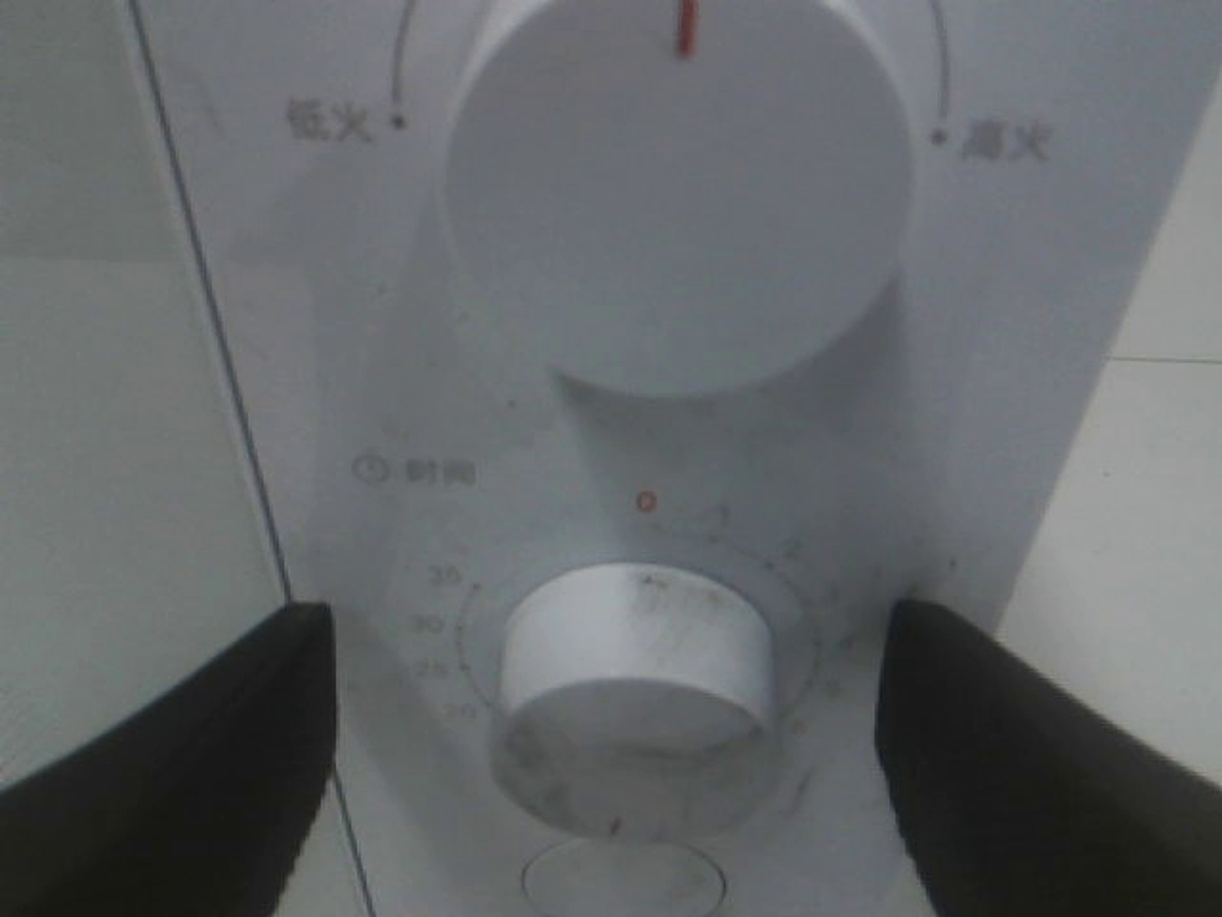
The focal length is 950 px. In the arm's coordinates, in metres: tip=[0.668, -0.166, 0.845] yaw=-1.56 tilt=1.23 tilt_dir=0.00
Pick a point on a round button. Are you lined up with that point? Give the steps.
Round button: at (676, 199)
Going straight down, the gripper lands at: (613, 669)
Gap right in the image ≈ 0.001 m
Gap up in the image ≈ -0.005 m (as if seen from straight overhead; perspective puts the point's pixel above the landing spot)
Image right, in the arm's axes = (cos(yaw), sin(yaw)) = (cos(-1.56), sin(-1.56)) = (0.011, -1.000)
Image up, in the arm's axes = (-sin(yaw), cos(yaw)) = (1.000, 0.011)
Move = gap right * image right + gap up * image up = 0.001 * (0.011, -1.000) + (-0.005) * (1.000, 0.011) = (-0.005, -0.001) m
New position = tip + move = (0.668, -0.166) + (-0.005, -0.001) = (0.663, -0.167) m
Distance to move = sqrt((-0.005)^2 + (-0.001)^2) = 0.005 m
Lined up (within 0.02 m)? 0.005 < 0.02, so yes
